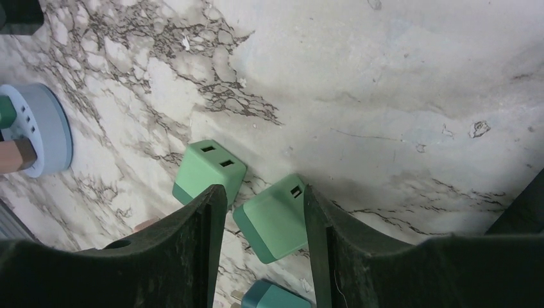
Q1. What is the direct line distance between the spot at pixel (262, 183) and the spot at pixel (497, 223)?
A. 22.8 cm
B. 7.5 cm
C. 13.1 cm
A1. C.

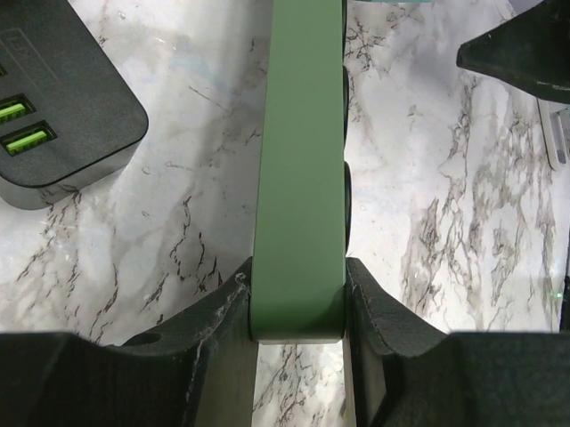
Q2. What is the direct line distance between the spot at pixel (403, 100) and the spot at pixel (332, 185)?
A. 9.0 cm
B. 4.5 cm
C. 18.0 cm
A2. C.

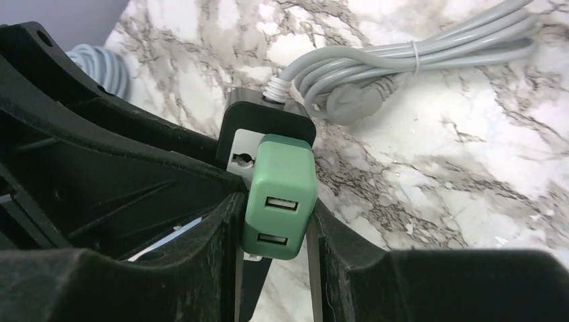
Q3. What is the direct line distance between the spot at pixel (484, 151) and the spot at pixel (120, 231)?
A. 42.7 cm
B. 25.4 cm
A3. B.

